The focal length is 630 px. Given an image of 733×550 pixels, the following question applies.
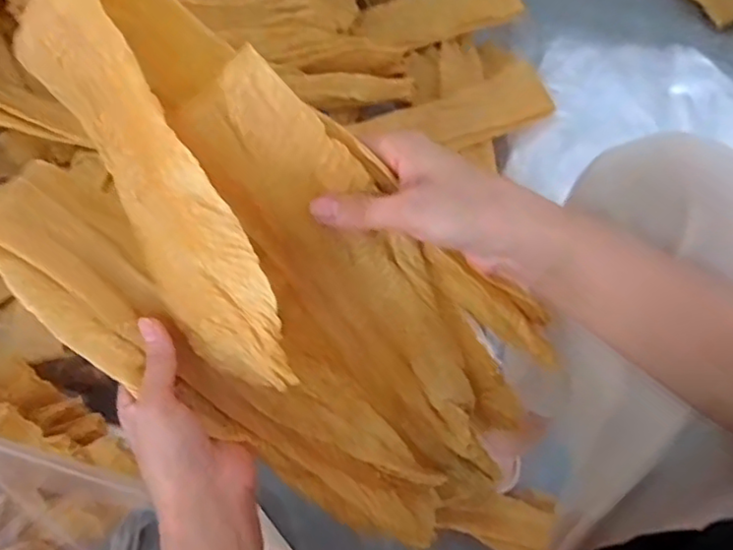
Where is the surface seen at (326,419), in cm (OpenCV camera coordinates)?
(-3.0, 9.8, 42.0)

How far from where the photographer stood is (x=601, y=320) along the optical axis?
0.363 metres

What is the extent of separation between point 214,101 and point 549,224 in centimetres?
18.4

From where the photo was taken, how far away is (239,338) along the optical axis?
0.343 m

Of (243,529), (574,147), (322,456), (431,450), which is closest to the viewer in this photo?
(243,529)

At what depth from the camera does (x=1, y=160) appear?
0.863 meters

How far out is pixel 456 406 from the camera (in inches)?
17.15

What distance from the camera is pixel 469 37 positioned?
975mm

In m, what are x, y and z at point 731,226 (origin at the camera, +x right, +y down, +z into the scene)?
(0.226, -0.030, 0.434)

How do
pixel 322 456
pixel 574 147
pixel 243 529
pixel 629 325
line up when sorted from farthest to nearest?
pixel 574 147 → pixel 322 456 → pixel 629 325 → pixel 243 529

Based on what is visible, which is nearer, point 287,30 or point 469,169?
point 469,169

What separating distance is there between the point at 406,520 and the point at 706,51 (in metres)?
0.922

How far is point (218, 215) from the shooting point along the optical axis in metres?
0.313

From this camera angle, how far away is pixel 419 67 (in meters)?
0.941

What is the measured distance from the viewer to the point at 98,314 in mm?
351

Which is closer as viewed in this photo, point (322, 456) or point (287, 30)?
point (322, 456)

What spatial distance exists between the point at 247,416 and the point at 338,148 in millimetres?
176

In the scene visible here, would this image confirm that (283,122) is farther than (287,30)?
No

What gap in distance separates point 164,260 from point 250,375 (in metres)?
0.084

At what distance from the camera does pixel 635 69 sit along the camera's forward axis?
951mm

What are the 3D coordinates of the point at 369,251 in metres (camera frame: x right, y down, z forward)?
(-0.001, -0.014, 0.379)

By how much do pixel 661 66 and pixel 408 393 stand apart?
767 millimetres

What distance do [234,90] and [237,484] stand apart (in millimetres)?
212
